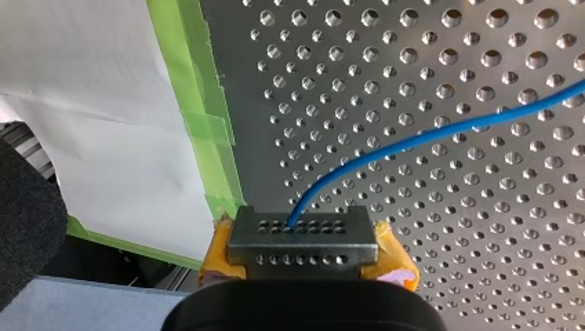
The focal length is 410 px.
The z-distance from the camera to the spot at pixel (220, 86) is 288mm.
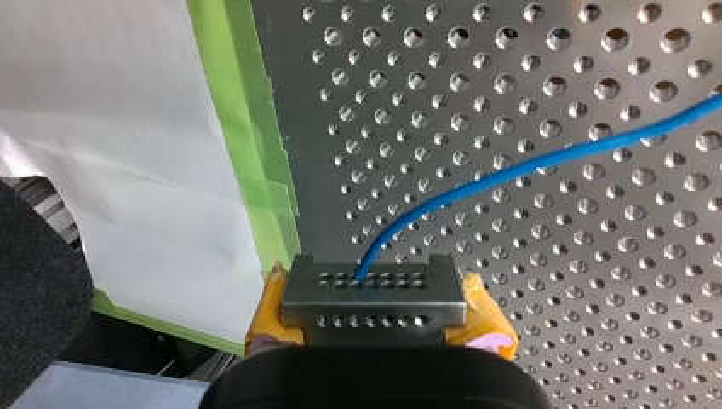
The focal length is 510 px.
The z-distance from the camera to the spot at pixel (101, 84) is 347mm.
